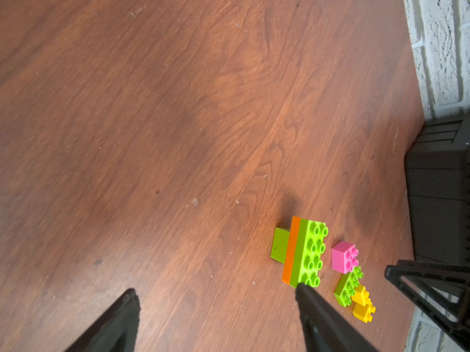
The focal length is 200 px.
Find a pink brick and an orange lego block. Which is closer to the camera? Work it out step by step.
Pink brick: pixel (343, 252), depth ≈ 28.1 cm
Orange lego block: pixel (296, 220), depth ≈ 20.6 cm
Compare the depths: 20.6 < 28.1
Answer: orange lego block
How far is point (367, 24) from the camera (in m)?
0.312
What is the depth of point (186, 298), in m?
0.170
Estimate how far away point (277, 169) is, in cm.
22.0
